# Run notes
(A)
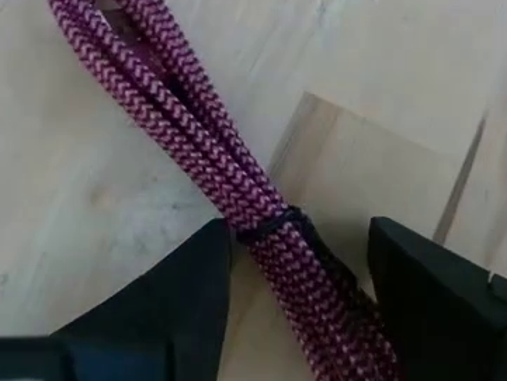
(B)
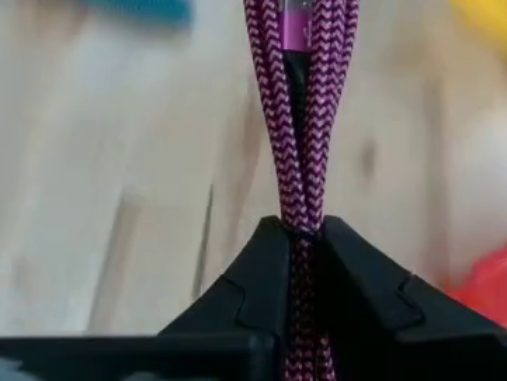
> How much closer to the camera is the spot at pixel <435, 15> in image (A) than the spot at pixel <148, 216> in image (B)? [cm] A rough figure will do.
13 cm
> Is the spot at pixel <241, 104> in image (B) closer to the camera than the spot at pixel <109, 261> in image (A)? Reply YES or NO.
NO
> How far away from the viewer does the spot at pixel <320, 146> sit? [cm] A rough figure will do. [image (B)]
approx. 10 cm
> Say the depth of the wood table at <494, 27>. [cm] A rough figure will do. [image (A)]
approx. 9 cm
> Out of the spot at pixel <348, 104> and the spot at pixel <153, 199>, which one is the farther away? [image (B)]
the spot at pixel <348, 104>
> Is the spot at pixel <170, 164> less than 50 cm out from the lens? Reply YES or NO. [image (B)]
YES
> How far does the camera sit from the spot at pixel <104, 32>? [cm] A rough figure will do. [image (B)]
approx. 26 cm
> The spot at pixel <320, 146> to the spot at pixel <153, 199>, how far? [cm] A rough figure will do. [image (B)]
approx. 15 cm
